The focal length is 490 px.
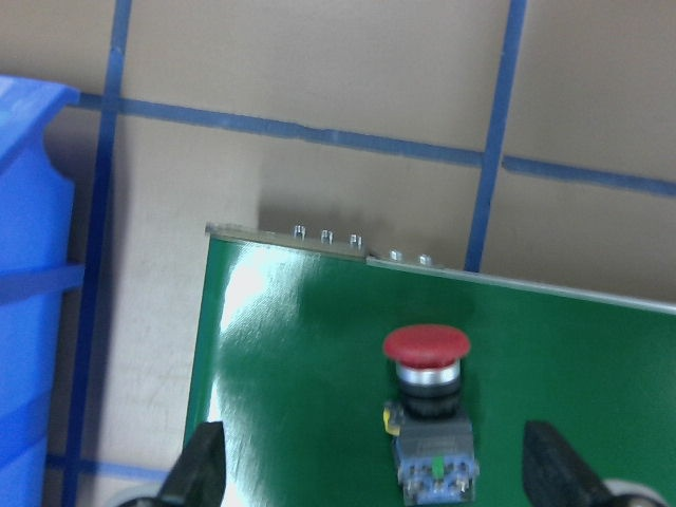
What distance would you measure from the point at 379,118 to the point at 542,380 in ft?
0.58

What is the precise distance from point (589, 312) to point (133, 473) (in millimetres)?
302

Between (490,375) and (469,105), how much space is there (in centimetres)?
16.5

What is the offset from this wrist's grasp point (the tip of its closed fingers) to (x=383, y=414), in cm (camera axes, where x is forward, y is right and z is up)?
(8.9, 0.9, -2.4)

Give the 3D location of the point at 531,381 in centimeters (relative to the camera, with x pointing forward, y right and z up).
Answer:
(24.8, 9.6, -6.6)

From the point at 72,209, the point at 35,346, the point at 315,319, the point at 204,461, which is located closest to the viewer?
the point at 204,461

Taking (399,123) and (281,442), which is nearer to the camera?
(281,442)

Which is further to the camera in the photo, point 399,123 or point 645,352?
point 399,123

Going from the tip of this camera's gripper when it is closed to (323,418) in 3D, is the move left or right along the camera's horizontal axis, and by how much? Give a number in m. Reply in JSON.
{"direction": "left", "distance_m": 0.022}

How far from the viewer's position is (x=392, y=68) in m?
0.30

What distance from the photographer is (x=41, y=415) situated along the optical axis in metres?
0.31

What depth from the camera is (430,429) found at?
24.5 cm

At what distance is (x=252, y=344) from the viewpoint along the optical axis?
0.810 feet

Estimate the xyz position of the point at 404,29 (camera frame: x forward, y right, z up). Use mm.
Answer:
(303, 38, 139)

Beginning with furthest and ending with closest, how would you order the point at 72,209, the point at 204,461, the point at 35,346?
the point at 72,209 > the point at 35,346 > the point at 204,461

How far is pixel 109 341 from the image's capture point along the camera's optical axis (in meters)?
0.32

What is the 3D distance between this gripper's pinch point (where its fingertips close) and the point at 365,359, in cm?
8.7

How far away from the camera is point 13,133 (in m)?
0.24

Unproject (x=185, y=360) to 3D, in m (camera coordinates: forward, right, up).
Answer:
(0.321, -0.103, -0.071)

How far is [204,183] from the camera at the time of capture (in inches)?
12.25

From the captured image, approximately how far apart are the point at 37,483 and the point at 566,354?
0.34 metres

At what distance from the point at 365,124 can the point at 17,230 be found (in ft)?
0.67

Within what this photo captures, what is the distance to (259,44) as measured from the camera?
30.4cm

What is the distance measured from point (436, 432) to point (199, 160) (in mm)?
213

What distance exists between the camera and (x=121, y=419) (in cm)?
32.5

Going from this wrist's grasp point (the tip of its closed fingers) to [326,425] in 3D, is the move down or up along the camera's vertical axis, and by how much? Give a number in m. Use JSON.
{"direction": "down", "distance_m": 0.030}

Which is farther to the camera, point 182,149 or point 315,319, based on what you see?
point 182,149
